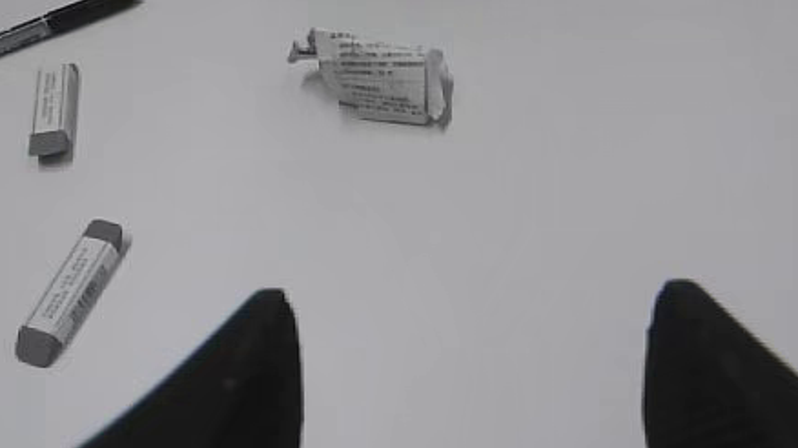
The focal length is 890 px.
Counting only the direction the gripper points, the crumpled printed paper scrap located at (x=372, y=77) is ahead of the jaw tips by 12.1 in.
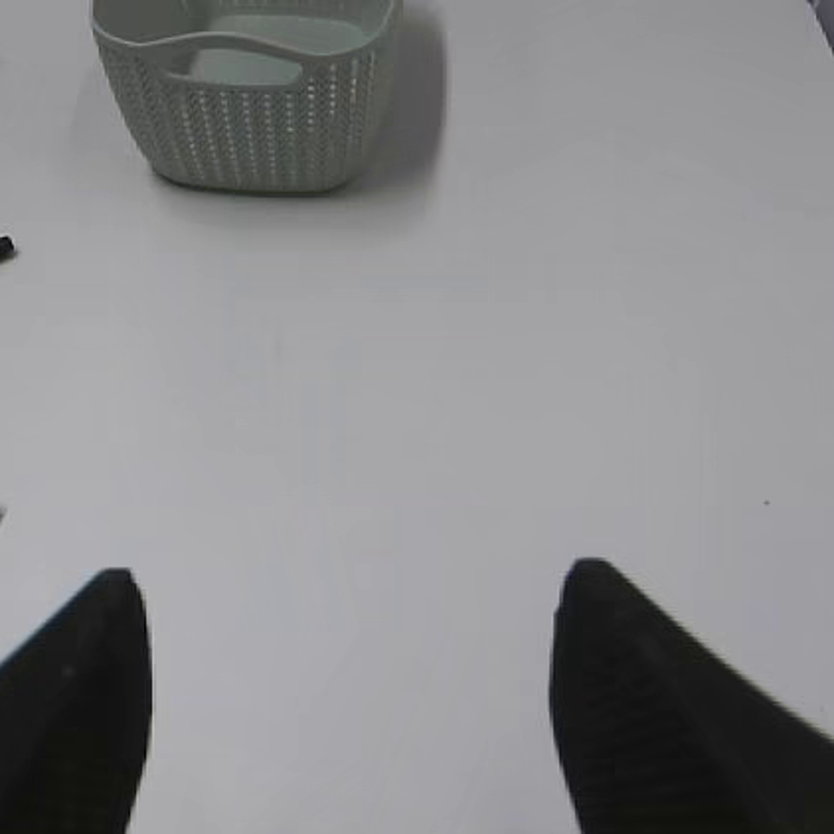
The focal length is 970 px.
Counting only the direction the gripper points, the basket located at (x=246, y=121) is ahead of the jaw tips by 15.9 in.
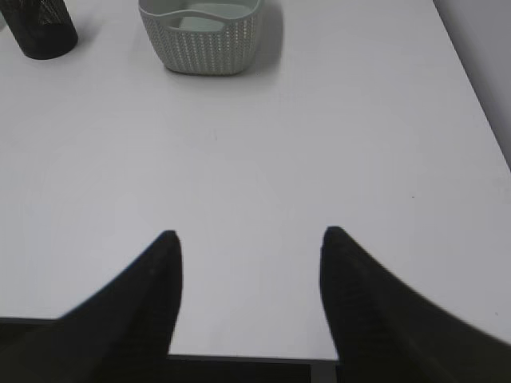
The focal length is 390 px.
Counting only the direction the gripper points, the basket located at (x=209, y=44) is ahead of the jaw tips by 15.6 in.
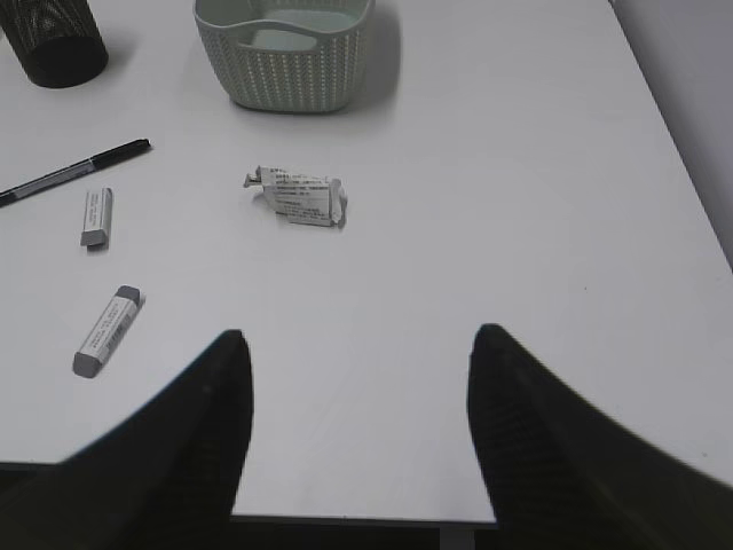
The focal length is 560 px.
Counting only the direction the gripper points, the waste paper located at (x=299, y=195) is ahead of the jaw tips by 12.1 in.
